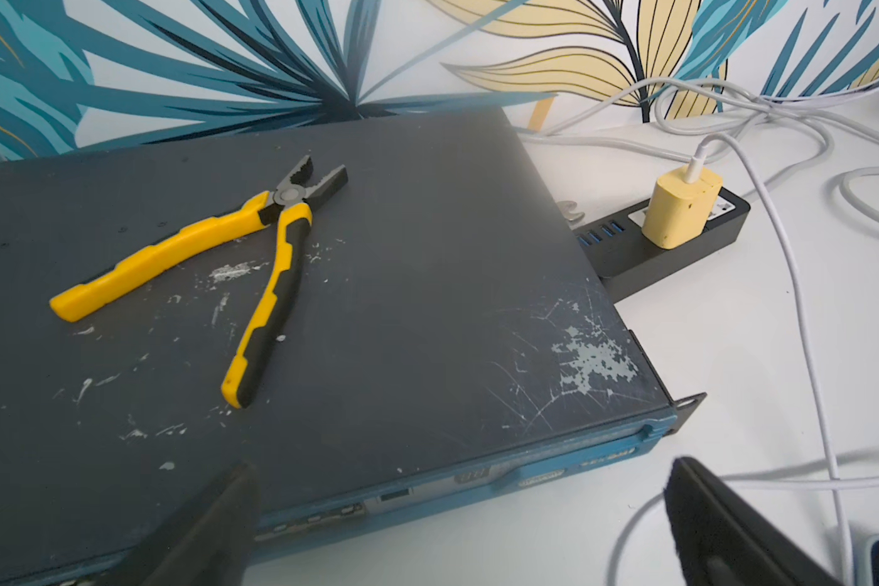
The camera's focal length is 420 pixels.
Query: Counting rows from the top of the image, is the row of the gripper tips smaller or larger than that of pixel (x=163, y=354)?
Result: Larger
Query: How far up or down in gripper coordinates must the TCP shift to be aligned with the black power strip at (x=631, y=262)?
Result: 5.8 cm down
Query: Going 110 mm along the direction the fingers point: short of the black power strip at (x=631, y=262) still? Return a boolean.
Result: True
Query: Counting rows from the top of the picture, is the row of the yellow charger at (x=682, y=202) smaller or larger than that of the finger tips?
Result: Smaller
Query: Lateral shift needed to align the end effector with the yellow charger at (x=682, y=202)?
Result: 14.3 cm to the right
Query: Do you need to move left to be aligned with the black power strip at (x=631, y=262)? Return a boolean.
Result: False
